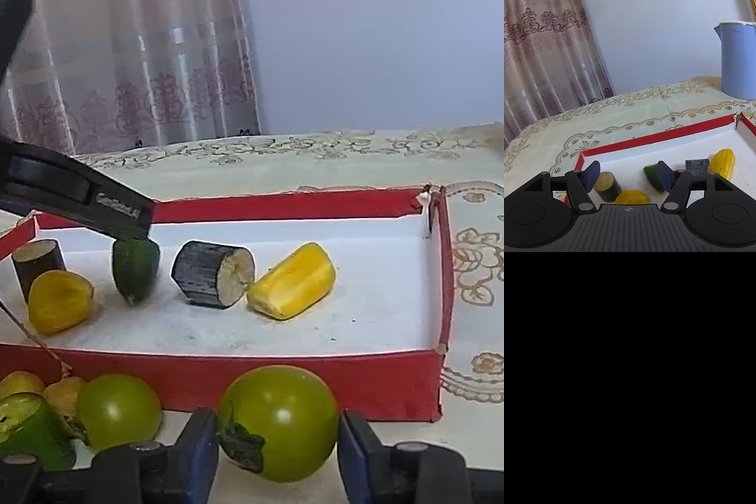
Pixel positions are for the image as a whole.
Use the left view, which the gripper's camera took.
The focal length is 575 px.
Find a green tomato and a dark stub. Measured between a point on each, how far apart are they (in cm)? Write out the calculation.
Green tomato: pixel (279, 433), depth: about 13.3 cm
Dark stub: pixel (212, 273), depth: about 31.9 cm
Gap across the image: about 5.4 cm
Depth gap = 31.9 - 13.3 = 18.6 cm
Straight-line distance = sqrt(gap across the image^2 + depth gap^2) = sqrt(5.4^2 + 18.6^2) = 19.4 cm
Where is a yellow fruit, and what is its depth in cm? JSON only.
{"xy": [61, 300], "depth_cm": 32.6}
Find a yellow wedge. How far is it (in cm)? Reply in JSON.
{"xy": [294, 292], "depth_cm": 31.3}
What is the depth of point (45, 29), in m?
1.039
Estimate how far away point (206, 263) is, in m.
0.322
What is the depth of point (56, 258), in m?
0.365
